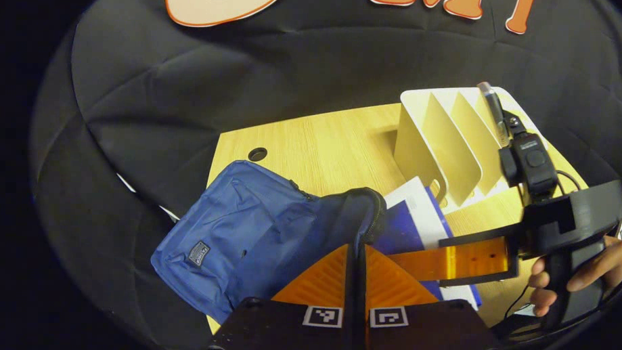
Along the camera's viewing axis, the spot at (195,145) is 0.663 meters out.
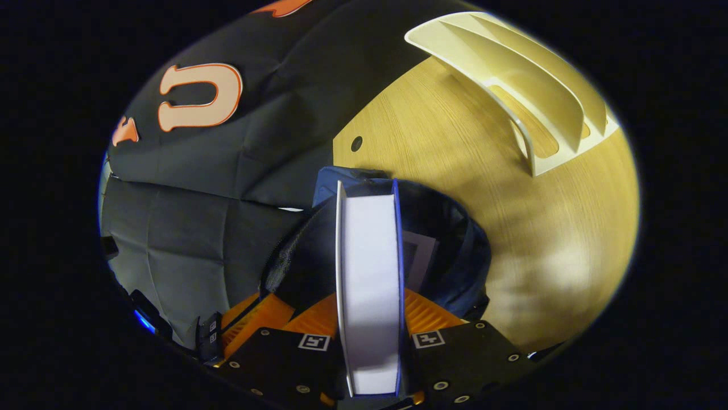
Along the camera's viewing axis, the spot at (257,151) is 0.489 meters out.
